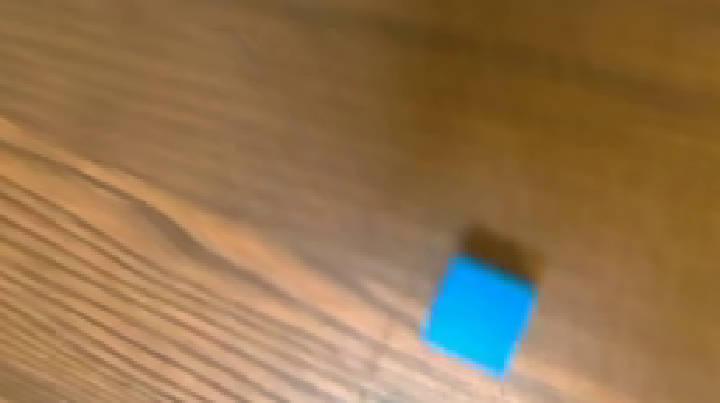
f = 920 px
Question: need width of the blue cube seen at (480,312)
A rough figure will do. Tell me briefly.
Answer: I'd put it at 3 cm.

